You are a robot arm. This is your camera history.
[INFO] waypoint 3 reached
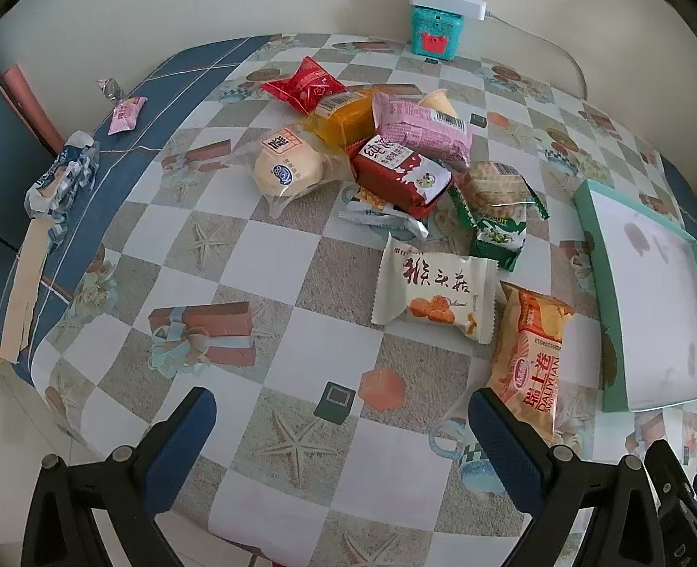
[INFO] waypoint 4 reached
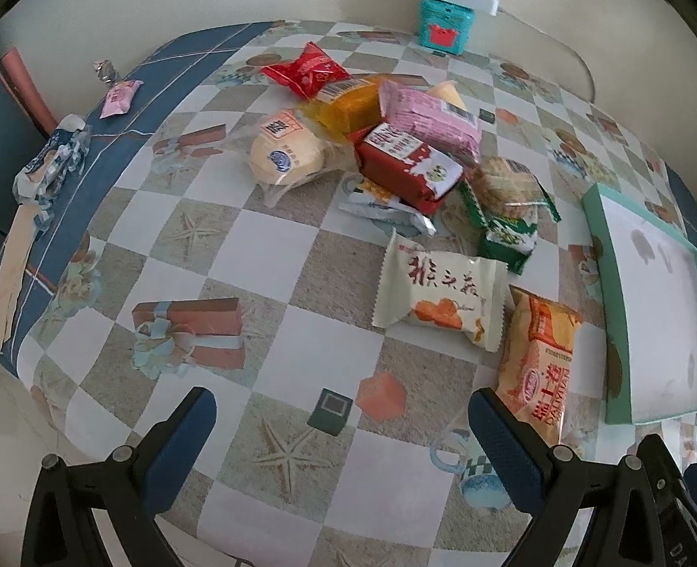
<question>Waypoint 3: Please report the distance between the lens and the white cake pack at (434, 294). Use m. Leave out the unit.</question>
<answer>0.189</answer>
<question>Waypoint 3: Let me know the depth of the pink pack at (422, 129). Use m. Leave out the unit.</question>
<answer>0.224</answer>
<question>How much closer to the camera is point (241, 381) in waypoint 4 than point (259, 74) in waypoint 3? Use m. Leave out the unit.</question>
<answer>0.182</answer>
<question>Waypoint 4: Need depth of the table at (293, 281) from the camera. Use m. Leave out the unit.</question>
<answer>0.197</answer>
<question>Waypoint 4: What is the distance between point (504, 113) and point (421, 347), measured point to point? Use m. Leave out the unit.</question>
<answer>0.303</answer>
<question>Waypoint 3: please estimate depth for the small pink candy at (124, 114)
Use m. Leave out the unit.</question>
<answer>0.303</answer>
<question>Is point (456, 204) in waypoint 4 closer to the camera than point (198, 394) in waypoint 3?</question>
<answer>No.</answer>
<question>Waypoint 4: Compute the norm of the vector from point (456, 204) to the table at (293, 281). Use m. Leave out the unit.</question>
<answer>0.142</answer>
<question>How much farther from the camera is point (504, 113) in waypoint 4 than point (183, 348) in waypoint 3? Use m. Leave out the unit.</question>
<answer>0.085</answer>
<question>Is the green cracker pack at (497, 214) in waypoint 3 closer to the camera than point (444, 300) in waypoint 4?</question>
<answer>No.</answer>
